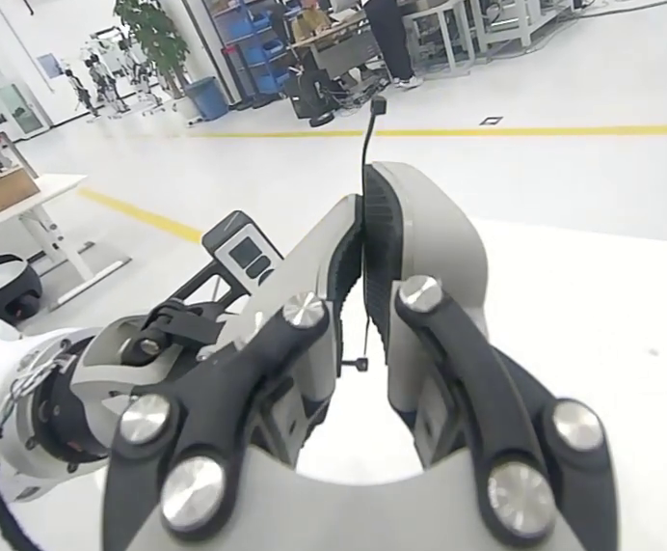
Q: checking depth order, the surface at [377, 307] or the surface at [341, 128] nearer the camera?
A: The surface at [377, 307]
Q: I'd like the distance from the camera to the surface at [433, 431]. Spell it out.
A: Nine centimetres
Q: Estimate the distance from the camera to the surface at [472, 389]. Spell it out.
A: Seven centimetres
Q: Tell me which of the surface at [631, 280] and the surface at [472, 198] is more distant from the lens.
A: The surface at [472, 198]
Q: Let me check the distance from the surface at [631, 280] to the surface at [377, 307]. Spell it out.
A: Fifty-two centimetres
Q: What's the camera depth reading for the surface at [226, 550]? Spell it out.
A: Six centimetres
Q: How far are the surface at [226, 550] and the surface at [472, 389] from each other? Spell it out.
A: Four centimetres
